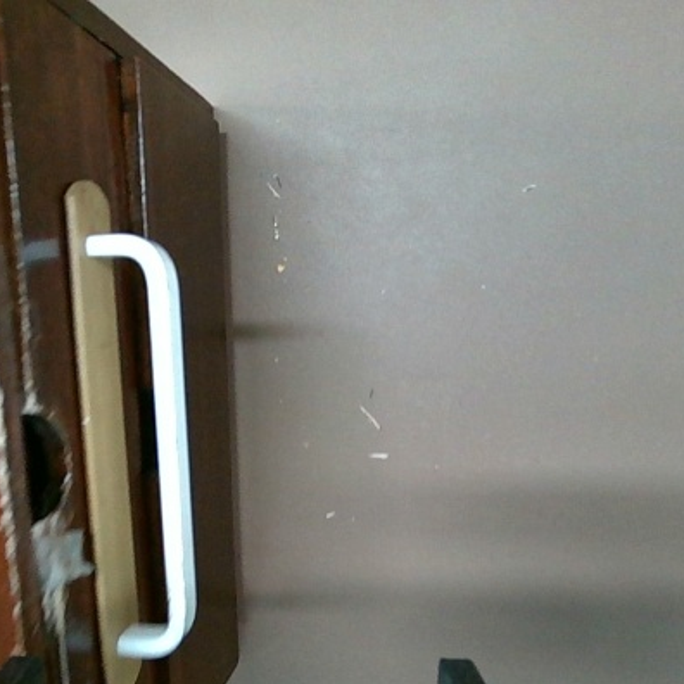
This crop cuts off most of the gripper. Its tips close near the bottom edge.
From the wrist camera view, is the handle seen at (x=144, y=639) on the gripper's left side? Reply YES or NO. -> YES
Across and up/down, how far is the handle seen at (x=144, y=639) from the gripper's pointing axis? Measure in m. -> 0.046 meters to the left, 0.033 meters down
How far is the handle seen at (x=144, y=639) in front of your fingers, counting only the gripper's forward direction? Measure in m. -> 0.097 meters
